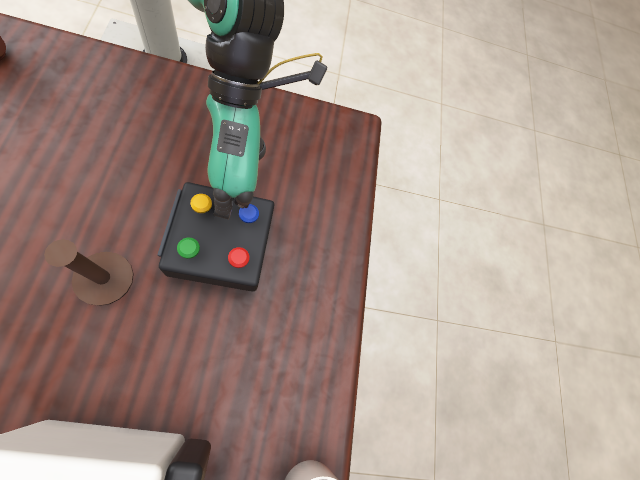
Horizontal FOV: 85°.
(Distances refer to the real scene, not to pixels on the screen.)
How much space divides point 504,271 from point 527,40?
1.66 m

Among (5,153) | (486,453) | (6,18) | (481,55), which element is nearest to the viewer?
(5,153)

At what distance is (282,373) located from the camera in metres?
0.59

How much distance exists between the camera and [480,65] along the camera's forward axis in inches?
83.27

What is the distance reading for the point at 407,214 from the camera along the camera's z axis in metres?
1.66

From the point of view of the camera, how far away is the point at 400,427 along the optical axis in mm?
1348

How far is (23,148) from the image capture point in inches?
24.20

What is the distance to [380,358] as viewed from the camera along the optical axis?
4.647 feet

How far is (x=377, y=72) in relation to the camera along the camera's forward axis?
6.281 feet

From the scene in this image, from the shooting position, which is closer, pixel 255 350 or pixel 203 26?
pixel 255 350

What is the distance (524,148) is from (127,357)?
7.088 feet

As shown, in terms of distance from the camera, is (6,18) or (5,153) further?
(6,18)

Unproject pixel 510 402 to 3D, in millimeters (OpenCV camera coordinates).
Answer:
(809, 690, 1476)

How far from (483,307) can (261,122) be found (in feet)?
4.41

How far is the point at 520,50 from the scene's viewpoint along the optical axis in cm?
224.4

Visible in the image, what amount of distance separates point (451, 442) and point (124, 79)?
159.5 centimetres

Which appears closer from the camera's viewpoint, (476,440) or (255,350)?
(255,350)

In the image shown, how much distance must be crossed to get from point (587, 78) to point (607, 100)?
19.3cm

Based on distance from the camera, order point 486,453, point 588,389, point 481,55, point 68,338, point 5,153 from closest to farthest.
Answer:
point 68,338, point 5,153, point 486,453, point 588,389, point 481,55

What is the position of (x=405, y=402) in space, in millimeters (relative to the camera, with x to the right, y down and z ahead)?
(340, 647, 1382)

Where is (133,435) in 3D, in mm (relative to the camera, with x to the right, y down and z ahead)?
(-255, 267, 475)

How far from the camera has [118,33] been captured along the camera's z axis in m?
1.29

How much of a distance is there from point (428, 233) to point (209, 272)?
4.271 ft
